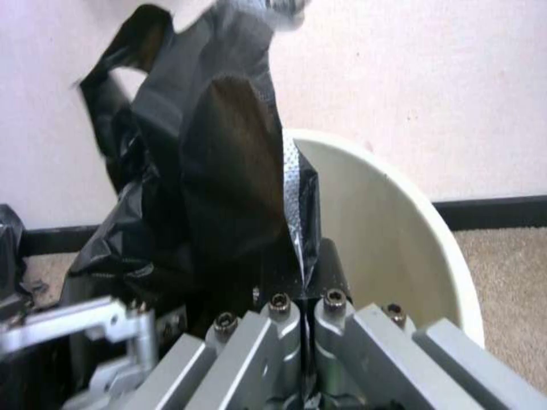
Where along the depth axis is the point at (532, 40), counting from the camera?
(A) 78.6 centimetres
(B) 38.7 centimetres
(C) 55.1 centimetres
B
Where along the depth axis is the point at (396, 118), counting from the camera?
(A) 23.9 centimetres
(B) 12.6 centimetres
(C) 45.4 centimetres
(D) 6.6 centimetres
C
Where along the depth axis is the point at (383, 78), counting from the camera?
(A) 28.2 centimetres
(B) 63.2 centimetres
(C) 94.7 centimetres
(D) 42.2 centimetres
D
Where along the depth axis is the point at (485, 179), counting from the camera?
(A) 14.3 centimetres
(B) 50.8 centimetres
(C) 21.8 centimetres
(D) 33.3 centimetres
B
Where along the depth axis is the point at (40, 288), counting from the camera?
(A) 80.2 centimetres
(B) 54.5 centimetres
B
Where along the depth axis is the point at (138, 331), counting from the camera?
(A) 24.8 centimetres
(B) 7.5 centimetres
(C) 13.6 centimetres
C
